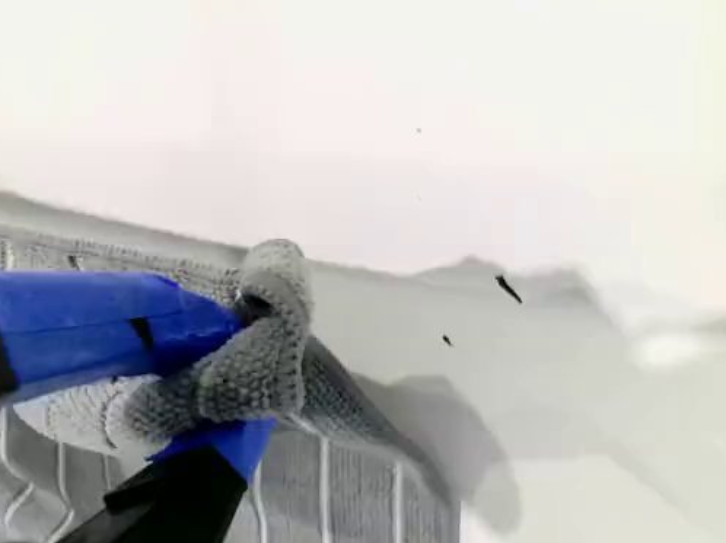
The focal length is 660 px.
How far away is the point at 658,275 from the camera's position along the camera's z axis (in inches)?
5.33

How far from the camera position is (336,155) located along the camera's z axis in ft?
0.519

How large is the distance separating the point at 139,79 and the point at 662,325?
0.468ft

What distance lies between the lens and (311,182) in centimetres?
16.2

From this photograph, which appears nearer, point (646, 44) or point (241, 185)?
point (646, 44)

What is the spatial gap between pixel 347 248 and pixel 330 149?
2.4cm

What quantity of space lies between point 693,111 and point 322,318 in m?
0.093

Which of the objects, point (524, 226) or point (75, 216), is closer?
point (524, 226)

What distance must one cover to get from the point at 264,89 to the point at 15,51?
0.292ft

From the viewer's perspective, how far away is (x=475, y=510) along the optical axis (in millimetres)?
164

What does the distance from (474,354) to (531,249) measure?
2.8 centimetres

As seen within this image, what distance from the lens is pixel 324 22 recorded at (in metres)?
0.152

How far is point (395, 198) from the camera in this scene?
15.4 cm

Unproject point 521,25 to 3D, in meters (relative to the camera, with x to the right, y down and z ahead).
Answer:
(0.031, -0.049, 0.135)

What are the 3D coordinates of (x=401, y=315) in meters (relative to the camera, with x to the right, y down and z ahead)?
(0.009, 0.011, 0.160)

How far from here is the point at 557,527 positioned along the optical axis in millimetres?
157

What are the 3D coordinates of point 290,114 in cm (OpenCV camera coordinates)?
(-1.8, -3.8, 16.1)

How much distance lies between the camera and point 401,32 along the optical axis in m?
0.145

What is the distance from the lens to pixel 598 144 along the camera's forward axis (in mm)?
134

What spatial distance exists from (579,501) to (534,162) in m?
0.078
